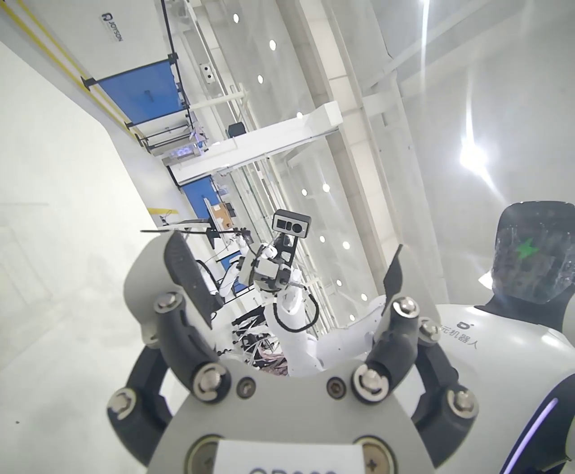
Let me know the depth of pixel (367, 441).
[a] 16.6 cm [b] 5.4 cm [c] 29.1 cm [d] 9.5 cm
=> b
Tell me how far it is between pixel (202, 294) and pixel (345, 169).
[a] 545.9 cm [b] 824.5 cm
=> a
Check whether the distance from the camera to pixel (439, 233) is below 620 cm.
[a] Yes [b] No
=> a
